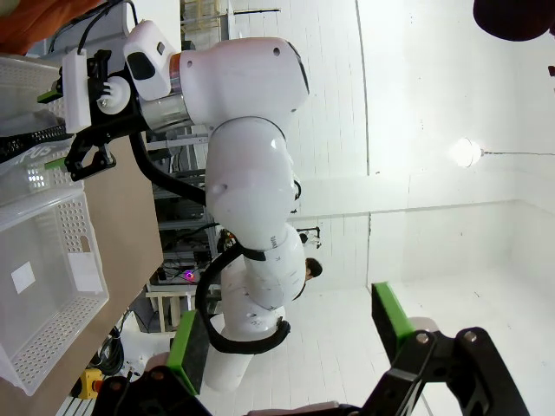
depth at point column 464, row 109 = 3476 mm
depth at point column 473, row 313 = 3191 mm
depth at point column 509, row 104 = 3357 mm
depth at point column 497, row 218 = 3866 mm
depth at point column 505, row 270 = 3812 mm
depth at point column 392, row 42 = 3318 mm
